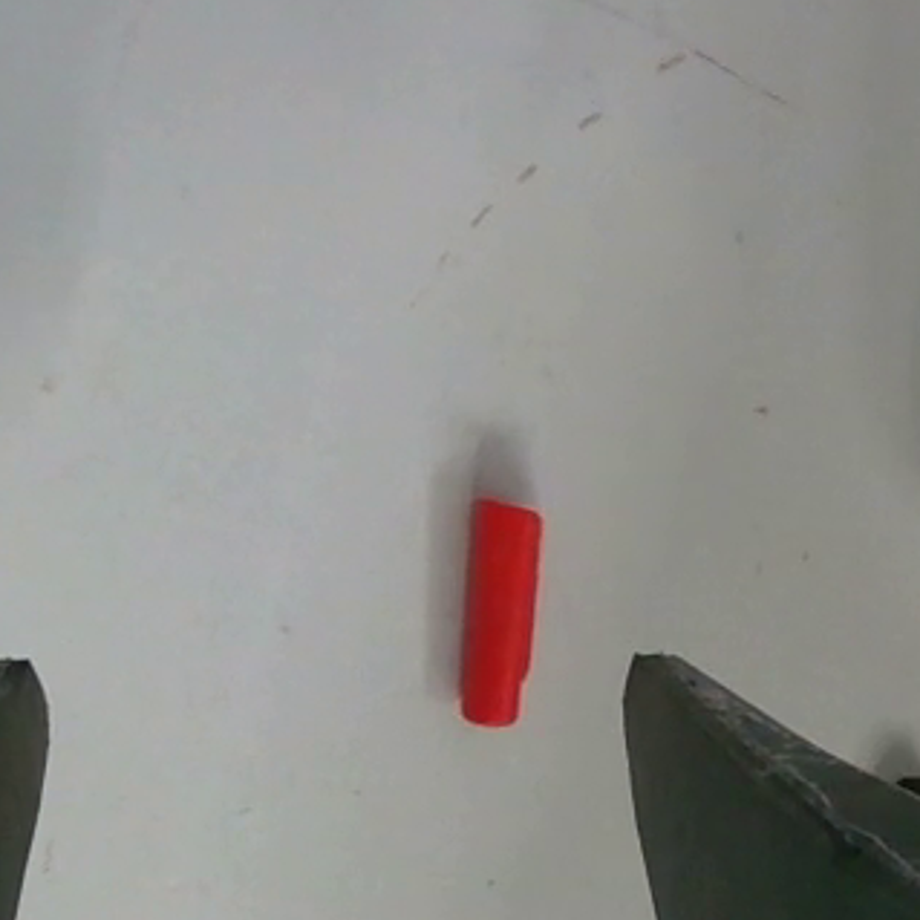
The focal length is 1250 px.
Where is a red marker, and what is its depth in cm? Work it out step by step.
Pixel: (503, 566)
Edges: (493, 726), (507, 507)
Size in the image = √((507 − 493)² + (726 − 507)²) = 219 px
Physical size ≈ 4.1 cm
Depth = focal length × physical size / size in the image = 1250 × 4.1 / 219 = 23.4 cm
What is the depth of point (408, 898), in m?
0.240
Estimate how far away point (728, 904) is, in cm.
11.0
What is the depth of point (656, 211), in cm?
22.8
